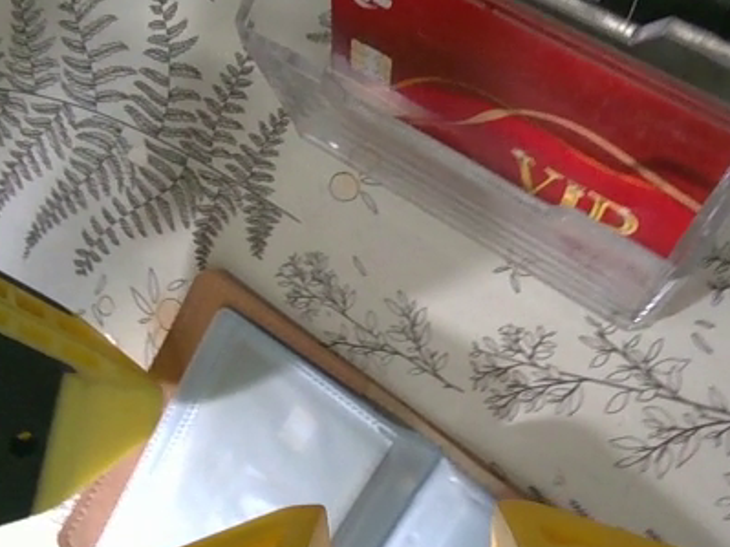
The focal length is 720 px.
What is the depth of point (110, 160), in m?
0.217
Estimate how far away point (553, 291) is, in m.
0.174
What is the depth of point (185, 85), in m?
0.207
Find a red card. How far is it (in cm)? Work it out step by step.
Pixel: (606, 138)
Edges: (331, 0), (711, 190)
Span in the image = √((711 - 331)² + (190 - 0)²) = 425 px
Real span ≈ 8.5 cm
Depth = focal length · real span / span in the image = 720 · 8.5 / 425 = 14.4 cm
